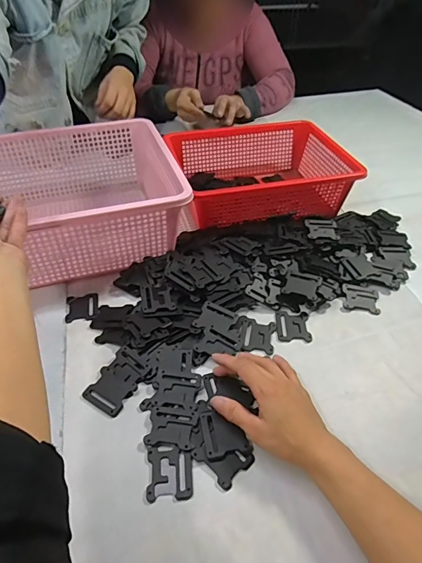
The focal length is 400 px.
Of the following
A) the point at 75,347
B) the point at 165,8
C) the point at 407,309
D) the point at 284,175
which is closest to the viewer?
the point at 75,347

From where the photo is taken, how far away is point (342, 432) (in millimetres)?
426

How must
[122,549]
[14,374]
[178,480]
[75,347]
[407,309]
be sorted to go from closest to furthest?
[14,374], [122,549], [178,480], [75,347], [407,309]

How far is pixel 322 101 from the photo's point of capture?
1.215m

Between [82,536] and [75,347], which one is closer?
[82,536]

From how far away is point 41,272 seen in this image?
0.582 metres

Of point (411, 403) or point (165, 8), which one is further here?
point (165, 8)

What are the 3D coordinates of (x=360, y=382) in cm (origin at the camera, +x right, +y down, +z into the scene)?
(17.6, 11.8, 47.1)

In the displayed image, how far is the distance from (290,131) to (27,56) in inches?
20.59

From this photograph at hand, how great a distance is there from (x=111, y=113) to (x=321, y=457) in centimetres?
78.2

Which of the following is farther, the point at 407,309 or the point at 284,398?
the point at 407,309

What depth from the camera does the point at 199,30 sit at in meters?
1.190

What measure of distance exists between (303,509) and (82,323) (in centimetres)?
34.7

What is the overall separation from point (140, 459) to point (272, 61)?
115.5cm

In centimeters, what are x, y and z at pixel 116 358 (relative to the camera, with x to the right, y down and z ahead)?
(-11.6, 9.4, 49.0)

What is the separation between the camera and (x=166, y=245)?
611mm

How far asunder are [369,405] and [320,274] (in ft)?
0.653

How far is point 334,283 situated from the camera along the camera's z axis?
0.578 m

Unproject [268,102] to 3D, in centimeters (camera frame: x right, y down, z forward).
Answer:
(15.7, -48.9, 109.3)

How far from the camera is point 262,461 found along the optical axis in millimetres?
400

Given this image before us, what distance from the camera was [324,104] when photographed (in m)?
1.201

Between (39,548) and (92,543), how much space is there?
16.2 cm

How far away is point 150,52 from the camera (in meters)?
1.142
